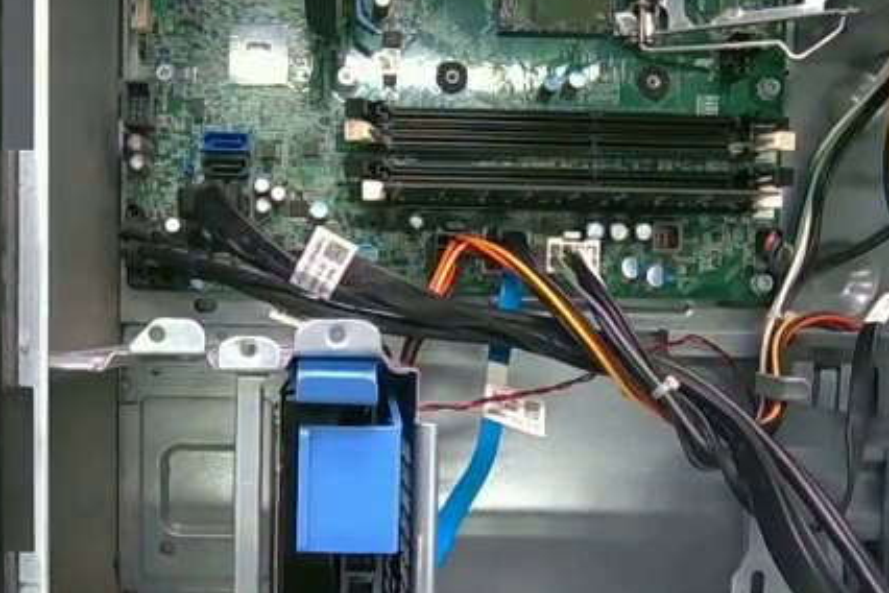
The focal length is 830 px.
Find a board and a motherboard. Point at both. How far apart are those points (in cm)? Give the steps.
Board: pixel (224, 49), depth ≈ 30.3 cm
Motherboard: pixel (382, 42), depth ≈ 30.4 cm
Difference in the image plane ≈ 5.8 cm
Depth difference = 30.4 - 30.3 = 0.1 cm
Distance = √(difference in the image plane² + depth difference²) = √(5.8² + 0.1²) = 5.8 cm
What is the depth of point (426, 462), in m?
0.180
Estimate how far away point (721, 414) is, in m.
0.251
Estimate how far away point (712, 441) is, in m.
0.249
